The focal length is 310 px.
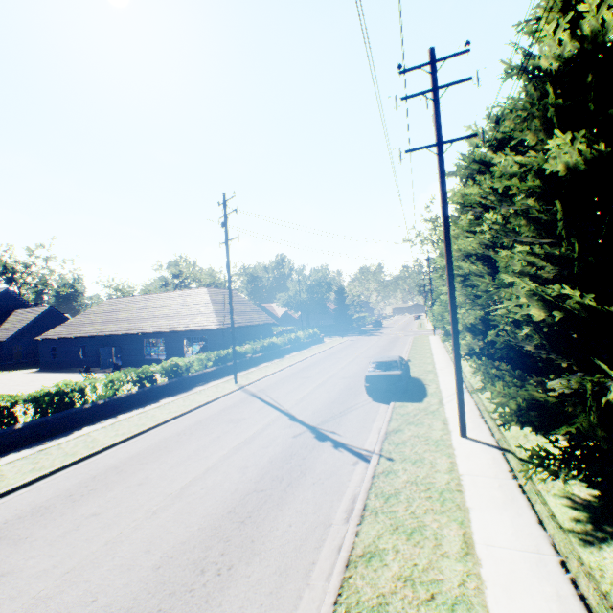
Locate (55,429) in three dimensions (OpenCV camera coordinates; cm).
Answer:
(-988, 484, 1205)

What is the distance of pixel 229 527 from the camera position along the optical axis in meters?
6.06

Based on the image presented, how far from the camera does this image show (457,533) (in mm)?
5348

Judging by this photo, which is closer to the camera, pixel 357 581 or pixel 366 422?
pixel 357 581

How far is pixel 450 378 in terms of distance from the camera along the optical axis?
1653cm

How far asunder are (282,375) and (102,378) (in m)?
10.4

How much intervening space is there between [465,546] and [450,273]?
6738 mm

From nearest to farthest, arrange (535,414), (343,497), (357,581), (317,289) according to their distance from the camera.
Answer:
(357,581), (535,414), (343,497), (317,289)

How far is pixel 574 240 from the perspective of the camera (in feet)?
16.9

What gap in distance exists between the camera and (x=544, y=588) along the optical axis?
422 centimetres

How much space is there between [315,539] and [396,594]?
5.61 feet

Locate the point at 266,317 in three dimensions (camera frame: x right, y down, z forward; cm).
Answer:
(-473, 131, 3647)

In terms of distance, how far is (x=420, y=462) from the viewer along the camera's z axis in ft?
25.8

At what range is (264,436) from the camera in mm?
10570

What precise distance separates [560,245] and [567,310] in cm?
191

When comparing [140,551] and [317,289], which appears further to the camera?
[317,289]

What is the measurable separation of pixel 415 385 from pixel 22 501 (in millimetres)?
14919

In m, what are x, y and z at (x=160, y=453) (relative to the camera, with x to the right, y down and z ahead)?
(-4.65, 4.68, 9.77)

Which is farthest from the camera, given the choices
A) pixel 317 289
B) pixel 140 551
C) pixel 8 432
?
pixel 317 289

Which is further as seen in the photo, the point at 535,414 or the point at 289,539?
the point at 535,414

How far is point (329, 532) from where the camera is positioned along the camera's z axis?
5754 millimetres

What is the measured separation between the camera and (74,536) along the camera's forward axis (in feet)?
20.0

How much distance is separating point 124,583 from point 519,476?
8.01 meters
